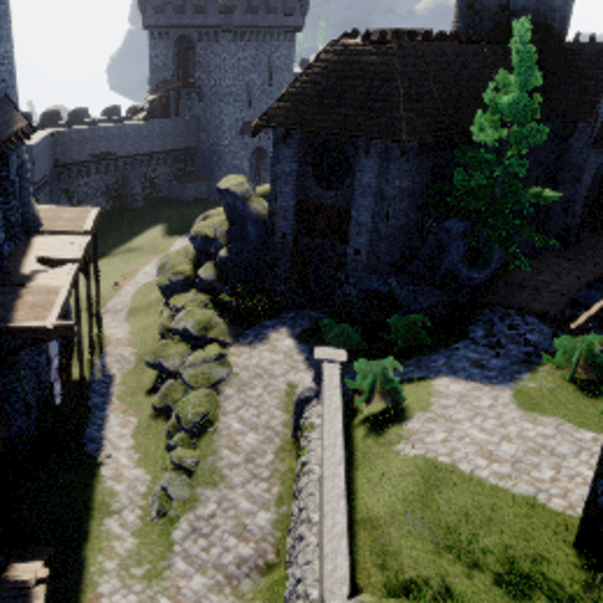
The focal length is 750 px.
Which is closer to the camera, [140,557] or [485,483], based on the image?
[485,483]

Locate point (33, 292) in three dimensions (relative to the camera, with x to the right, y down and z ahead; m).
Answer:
(-9.00, -0.27, 24.13)

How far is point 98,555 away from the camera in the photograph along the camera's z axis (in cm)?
2049

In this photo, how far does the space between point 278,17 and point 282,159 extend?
42903 mm

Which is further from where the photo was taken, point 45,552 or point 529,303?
point 529,303

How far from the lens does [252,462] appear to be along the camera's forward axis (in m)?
24.0

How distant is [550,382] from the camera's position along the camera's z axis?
23.8m

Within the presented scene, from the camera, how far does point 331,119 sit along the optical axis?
102 ft

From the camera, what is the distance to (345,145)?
3132 cm

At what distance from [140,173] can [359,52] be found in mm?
39139

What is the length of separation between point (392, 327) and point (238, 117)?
46.4 metres

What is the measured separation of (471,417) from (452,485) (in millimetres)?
3784

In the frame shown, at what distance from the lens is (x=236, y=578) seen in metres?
19.9

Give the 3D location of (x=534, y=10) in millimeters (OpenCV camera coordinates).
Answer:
(10364, -13104, 39191)

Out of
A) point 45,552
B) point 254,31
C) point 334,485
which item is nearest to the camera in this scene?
point 334,485

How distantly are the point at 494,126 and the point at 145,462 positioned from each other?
18.1 metres

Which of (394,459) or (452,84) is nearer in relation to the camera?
(394,459)

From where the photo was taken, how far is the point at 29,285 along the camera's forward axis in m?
24.7

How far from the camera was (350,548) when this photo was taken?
631 inches

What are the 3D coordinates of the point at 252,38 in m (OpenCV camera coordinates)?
(-4.93, -22.60, 69.89)

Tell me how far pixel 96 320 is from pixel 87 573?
19.1 metres

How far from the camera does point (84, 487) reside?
77.5ft

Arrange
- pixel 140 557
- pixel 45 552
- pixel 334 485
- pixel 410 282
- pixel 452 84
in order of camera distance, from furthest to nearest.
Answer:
pixel 452 84, pixel 410 282, pixel 140 557, pixel 45 552, pixel 334 485
